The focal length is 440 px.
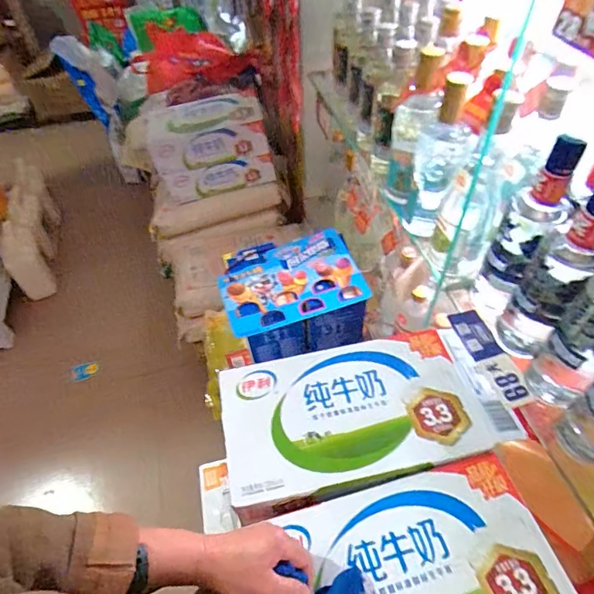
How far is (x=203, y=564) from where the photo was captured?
0.409 metres

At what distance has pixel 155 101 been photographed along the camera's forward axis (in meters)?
1.564

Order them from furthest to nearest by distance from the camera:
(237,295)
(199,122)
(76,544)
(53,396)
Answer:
(53,396) → (199,122) → (237,295) → (76,544)

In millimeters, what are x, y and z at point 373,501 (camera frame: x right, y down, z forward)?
(95, 252, 546)

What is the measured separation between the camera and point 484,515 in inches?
20.93

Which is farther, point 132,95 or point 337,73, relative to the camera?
point 132,95

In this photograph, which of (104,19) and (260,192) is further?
(104,19)

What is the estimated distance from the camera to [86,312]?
158.0 centimetres

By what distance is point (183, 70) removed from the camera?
1.610m

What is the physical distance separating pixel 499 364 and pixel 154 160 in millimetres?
1182

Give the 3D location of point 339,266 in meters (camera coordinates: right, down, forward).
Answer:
(0.096, -0.068, 0.986)

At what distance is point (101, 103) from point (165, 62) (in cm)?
35.5

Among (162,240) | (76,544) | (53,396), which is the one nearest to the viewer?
(76,544)

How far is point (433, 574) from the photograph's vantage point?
49.4 cm

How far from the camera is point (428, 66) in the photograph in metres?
0.640

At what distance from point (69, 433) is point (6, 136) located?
146.8 cm

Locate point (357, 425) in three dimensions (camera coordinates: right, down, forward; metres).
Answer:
(0.082, 0.173, 0.599)

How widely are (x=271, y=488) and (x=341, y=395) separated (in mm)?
157

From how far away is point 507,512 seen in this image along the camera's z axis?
0.531 m

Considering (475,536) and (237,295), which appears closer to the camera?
(475,536)

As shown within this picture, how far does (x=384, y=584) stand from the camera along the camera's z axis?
0.489 metres

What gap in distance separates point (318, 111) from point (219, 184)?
39.9cm

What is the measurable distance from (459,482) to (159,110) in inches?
51.12
